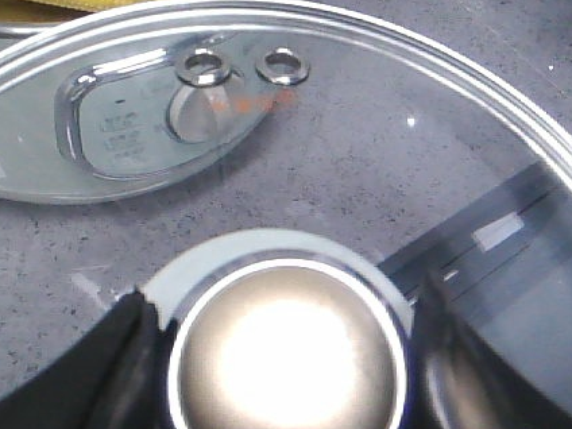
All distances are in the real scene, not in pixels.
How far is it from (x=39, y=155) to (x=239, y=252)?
205 mm

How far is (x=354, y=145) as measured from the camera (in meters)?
0.409

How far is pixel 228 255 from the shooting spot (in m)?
0.125

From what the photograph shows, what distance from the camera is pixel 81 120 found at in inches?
11.05

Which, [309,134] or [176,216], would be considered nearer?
[176,216]

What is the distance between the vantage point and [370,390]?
0.109 meters

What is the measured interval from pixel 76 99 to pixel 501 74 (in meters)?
0.301

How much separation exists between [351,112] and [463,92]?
208mm

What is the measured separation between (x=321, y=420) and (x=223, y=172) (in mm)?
290

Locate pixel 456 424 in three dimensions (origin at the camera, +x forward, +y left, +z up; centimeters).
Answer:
(9.5, -2.4, -3.0)

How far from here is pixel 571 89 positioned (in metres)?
0.452

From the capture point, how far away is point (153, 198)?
1.227ft

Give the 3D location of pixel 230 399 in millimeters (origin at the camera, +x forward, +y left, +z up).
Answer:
(108, 9, -30)

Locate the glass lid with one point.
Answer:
(514, 194)

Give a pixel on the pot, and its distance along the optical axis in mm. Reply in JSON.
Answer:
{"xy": [16, 154], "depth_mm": 300}

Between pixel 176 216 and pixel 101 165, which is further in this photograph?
pixel 176 216

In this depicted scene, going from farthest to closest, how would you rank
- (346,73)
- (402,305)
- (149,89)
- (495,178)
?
(346,73)
(495,178)
(149,89)
(402,305)

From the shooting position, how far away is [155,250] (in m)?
0.357

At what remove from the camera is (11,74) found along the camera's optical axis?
196mm
